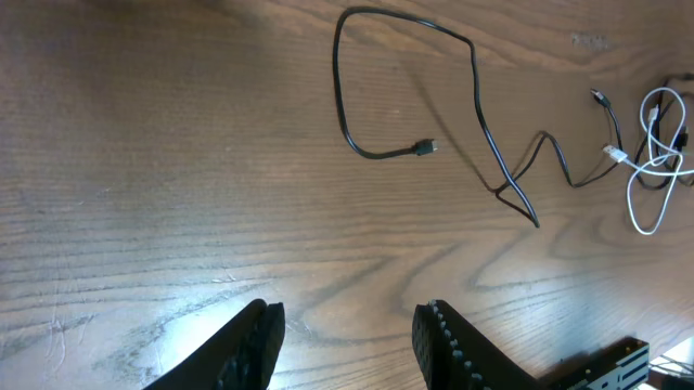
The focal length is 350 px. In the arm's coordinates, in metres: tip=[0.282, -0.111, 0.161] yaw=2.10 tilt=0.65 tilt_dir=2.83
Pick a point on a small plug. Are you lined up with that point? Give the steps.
Small plug: pixel (425, 146)
Spot straight below the gripper: (226, 234)
Offset right in the image: about 0.172 m
Offset up in the image: about 0.071 m
Image right, in the arm's axes = (cos(yaw), sin(yaw)) = (cos(2.10), sin(2.10)) = (-0.505, 0.863)
Image up, in the arm's axes = (-sin(yaw), cos(yaw)) = (-0.863, -0.505)
Move = offset right * image right + offset up * image up = 0.172 * (-0.505, 0.863) + 0.071 * (-0.863, -0.505) = (-0.148, 0.113) m
Goal = tip + move = (0.282, -0.111) + (-0.148, 0.113) = (0.134, 0.002) m
Distance to move = sqrt((-0.148)^2 + 0.113^2) = 0.186 m
Lined up (within 0.02 m)? 0.186 >= 0.02, so no
